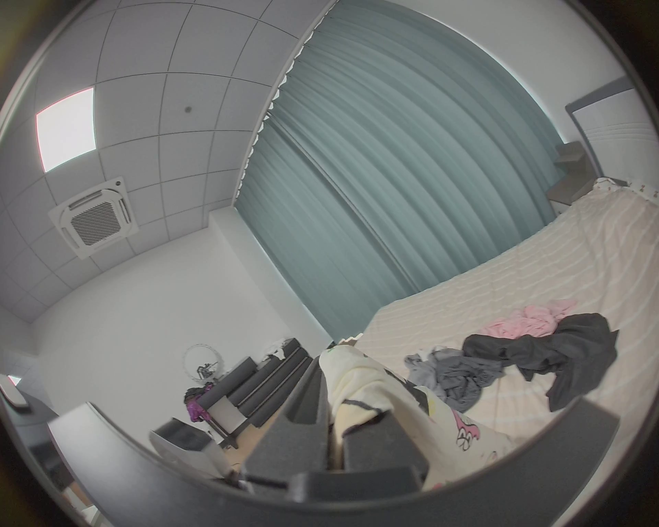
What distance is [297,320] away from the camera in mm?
2531

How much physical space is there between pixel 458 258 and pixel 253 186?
8.484 feet

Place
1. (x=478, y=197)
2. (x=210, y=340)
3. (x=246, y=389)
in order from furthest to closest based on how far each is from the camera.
(x=210, y=340)
(x=246, y=389)
(x=478, y=197)

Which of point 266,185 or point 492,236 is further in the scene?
point 266,185

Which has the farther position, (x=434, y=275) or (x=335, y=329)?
(x=335, y=329)

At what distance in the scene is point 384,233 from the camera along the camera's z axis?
4.958ft

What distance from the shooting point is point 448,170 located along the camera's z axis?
3.336 feet

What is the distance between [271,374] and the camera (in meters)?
2.008

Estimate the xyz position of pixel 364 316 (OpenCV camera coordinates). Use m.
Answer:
(0.432, 0.643, 2.080)

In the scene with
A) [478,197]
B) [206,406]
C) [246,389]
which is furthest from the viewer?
[246,389]

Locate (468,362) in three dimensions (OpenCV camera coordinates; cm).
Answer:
(43.1, 30.5, 41.5)

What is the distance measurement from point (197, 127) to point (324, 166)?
1.400 m

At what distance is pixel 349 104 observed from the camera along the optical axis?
1.167 metres

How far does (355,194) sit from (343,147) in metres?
0.436

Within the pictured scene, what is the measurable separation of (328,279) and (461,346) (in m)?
1.692

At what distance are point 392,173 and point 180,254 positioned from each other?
3.055 m

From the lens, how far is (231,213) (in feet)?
8.847

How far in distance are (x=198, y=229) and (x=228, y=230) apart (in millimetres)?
654

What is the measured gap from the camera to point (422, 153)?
3.500 feet

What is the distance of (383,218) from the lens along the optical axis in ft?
4.793

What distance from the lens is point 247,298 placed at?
2.546m

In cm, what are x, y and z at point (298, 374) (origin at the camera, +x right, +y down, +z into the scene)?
(-41.4, 151.0, 215.2)

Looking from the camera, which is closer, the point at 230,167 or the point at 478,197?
the point at 478,197
